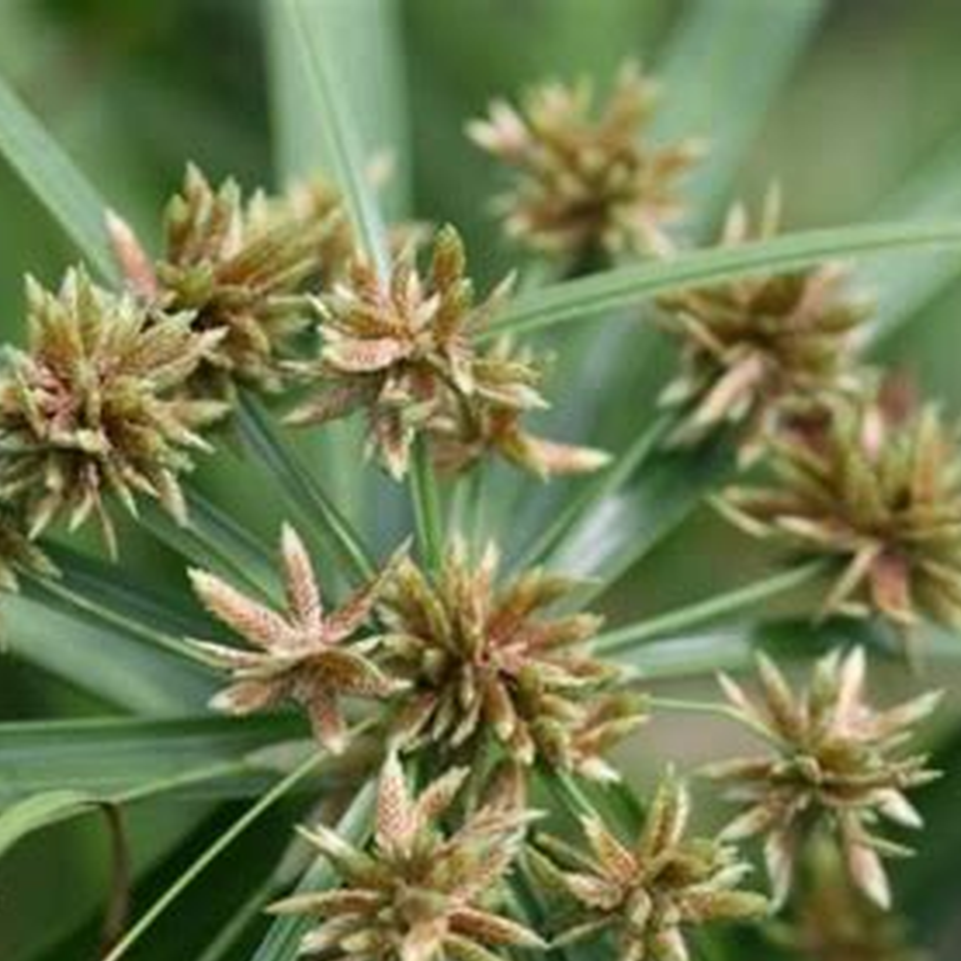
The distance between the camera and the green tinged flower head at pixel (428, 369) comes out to 9.7 in.
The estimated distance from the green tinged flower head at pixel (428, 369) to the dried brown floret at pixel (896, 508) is 1.5 in.
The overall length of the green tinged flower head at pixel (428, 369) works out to 0.7 in.
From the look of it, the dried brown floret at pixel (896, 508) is 10.7 in from the camera.
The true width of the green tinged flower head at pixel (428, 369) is 0.5 in.
